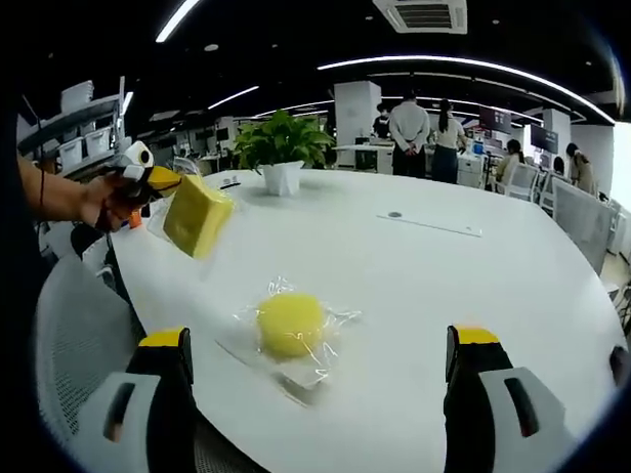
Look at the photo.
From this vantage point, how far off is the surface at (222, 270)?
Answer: About 38.6 cm
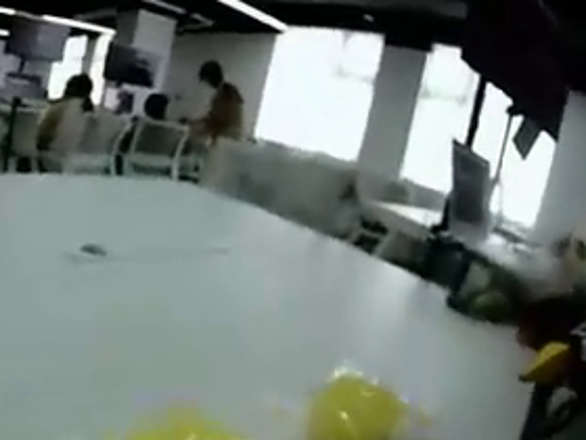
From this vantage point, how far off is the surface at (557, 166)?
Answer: About 398.8 cm
